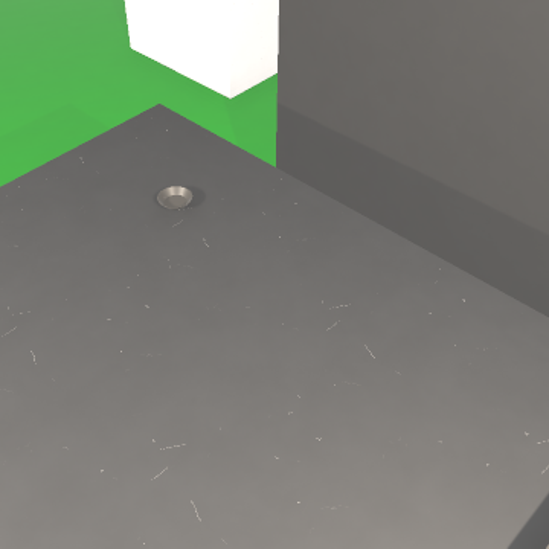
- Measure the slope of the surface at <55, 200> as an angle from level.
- About 0°.
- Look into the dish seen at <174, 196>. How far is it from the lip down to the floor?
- About 0.4 inches.
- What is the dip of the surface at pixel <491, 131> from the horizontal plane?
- About 90°.
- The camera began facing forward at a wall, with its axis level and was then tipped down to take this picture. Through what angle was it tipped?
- About 45°.
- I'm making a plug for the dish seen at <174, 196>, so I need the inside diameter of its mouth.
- About 2.0 inches.
